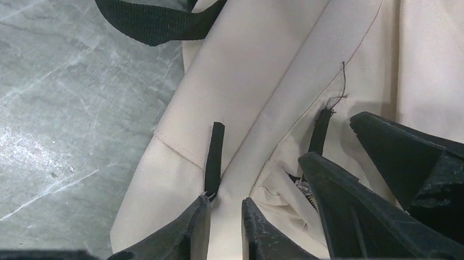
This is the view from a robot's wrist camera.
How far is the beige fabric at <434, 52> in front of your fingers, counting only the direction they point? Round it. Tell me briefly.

0.10m.

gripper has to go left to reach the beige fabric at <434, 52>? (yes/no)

No.

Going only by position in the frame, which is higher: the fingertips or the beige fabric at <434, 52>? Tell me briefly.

The beige fabric at <434, 52> is higher in the frame.

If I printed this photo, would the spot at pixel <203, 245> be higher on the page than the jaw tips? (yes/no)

No.

